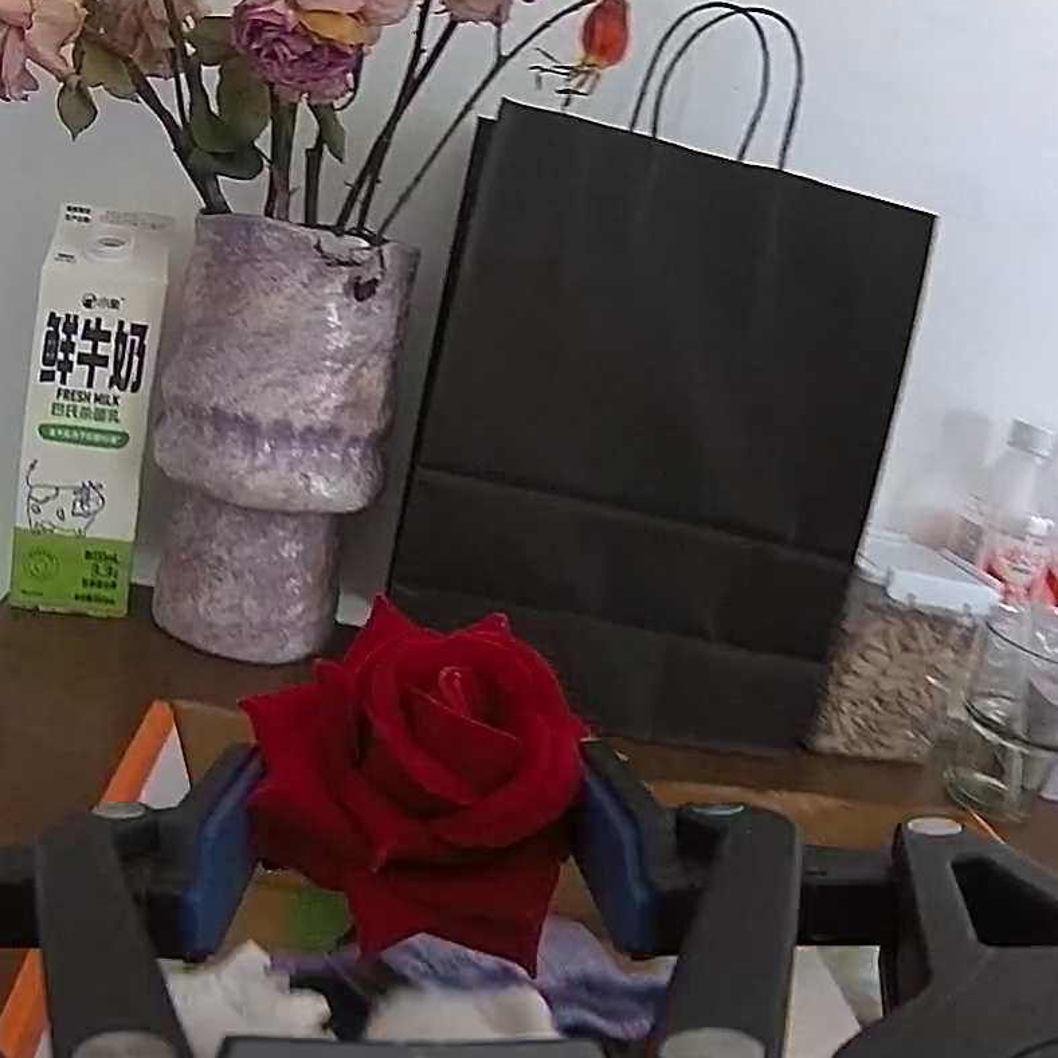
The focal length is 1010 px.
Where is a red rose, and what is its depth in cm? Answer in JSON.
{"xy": [418, 786], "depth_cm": 13.4}
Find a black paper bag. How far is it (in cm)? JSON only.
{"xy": [671, 337], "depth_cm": 52.2}
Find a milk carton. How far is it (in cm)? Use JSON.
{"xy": [105, 277], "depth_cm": 52.5}
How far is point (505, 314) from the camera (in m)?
0.519
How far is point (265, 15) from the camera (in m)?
0.383
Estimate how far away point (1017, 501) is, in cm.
61.0
